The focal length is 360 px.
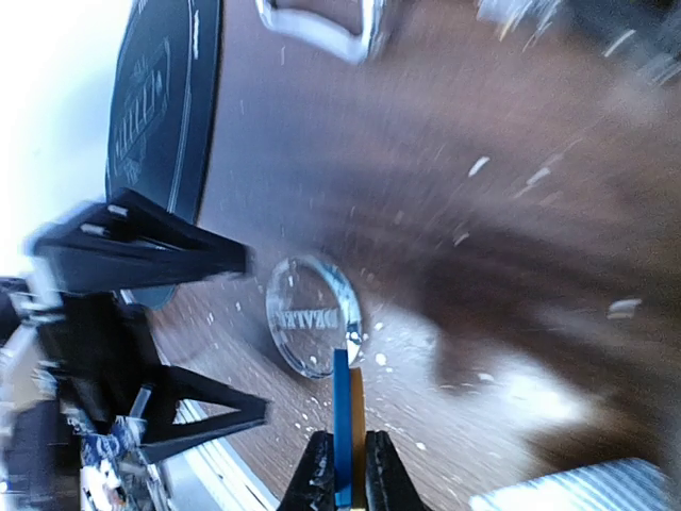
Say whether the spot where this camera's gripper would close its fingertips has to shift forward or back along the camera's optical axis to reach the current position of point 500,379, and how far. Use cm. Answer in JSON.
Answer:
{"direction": "forward", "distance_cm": 2.6}

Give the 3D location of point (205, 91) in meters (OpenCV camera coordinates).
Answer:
(-0.107, -0.123, 0.244)

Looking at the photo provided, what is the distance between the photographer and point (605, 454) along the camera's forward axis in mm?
90

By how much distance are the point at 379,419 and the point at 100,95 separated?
71.1 cm

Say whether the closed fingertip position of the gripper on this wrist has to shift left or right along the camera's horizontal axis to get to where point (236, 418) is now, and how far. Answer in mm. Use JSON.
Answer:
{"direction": "left", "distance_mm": 60}

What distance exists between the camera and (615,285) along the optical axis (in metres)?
0.089

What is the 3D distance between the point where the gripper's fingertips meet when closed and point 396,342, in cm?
6.4

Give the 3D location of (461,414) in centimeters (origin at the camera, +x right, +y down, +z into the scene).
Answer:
(4.6, 6.5, 13.1)

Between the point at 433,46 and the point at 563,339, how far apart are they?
0.380ft

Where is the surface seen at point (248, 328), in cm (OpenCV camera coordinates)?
(-6.5, 5.1, 23.4)

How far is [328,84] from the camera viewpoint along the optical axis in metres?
0.161

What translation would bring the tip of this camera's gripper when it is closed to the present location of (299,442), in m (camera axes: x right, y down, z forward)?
(-0.031, 0.068, 0.119)

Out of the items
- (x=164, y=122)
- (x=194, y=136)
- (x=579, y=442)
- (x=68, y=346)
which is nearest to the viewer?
(x=579, y=442)

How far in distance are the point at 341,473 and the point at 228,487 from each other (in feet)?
1.132

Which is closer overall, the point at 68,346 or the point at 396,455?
the point at 396,455

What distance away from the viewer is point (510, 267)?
0.114 meters

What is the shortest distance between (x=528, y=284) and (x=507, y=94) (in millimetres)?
64

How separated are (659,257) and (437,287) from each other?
0.080 m

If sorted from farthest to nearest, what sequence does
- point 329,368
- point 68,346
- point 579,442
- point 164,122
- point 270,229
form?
point 164,122 > point 270,229 > point 329,368 > point 68,346 > point 579,442

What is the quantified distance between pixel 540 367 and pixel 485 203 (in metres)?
0.060

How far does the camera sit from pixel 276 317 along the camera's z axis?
21.0 centimetres

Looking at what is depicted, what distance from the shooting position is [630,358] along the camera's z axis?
8.6 cm

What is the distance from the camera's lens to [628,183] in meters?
0.083

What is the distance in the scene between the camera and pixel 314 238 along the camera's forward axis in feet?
0.586

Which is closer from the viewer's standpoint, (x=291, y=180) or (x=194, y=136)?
(x=291, y=180)

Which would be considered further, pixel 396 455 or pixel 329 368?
pixel 329 368

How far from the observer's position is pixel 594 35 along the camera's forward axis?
8.1 centimetres
